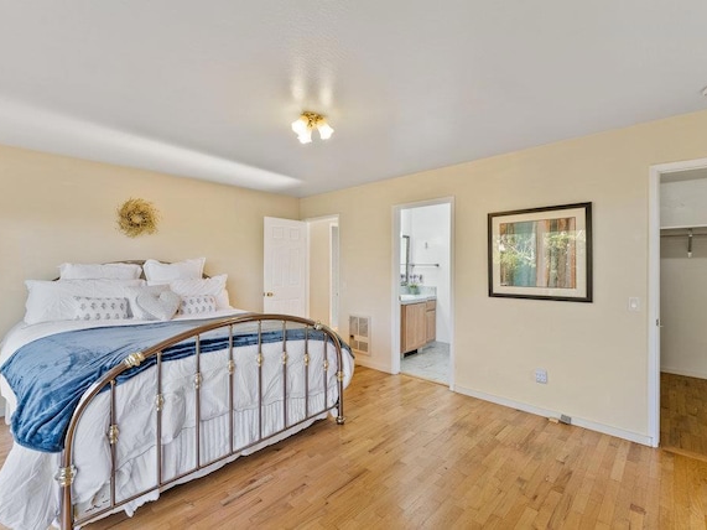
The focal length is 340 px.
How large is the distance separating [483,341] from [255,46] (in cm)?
323

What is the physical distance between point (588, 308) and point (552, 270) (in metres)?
0.42

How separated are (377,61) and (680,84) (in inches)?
74.6

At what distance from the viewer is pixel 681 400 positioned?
3484 mm

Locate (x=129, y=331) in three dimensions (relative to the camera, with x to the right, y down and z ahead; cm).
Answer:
(-169, 50, 246)

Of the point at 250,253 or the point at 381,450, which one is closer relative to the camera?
the point at 381,450

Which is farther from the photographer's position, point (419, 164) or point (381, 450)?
point (419, 164)

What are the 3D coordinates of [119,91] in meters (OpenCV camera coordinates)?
(-1.51, -1.12, 2.10)

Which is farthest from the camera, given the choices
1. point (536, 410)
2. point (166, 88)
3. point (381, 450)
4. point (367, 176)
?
point (367, 176)

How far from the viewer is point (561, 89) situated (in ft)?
7.21

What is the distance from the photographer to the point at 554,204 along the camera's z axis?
3125 mm

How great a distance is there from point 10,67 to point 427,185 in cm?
356

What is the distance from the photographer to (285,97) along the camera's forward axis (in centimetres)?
223

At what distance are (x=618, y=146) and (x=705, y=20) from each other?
1.34 metres

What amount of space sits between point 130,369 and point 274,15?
74.4 inches

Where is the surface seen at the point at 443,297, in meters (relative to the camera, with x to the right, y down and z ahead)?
(1.51, 0.55, 5.78)

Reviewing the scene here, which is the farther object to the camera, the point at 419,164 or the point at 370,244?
the point at 370,244

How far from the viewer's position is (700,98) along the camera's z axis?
234 centimetres

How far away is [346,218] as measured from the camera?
15.8 ft

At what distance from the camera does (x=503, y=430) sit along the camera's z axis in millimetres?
2900

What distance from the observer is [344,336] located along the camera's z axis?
4.90m

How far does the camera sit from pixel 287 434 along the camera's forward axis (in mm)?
2623

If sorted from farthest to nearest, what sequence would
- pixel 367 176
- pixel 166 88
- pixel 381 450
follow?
pixel 367 176, pixel 381 450, pixel 166 88
